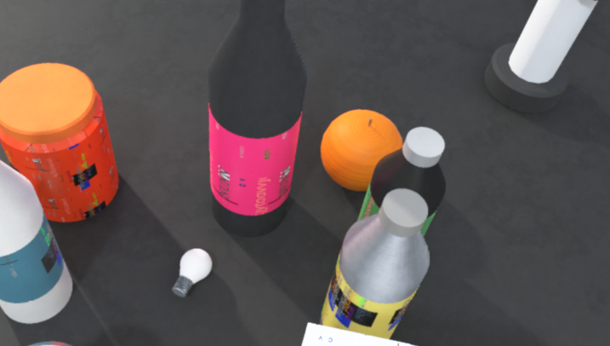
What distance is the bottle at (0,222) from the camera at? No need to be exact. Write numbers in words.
forty-one centimetres
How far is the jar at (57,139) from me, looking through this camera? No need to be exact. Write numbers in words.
fifty centimetres
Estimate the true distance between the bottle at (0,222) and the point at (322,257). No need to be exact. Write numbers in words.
twenty-nine centimetres
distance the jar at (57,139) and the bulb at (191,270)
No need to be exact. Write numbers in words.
sixteen centimetres
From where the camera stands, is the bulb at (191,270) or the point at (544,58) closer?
the bulb at (191,270)
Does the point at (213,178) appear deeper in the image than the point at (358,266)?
yes
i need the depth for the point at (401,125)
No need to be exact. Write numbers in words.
seventy-one centimetres
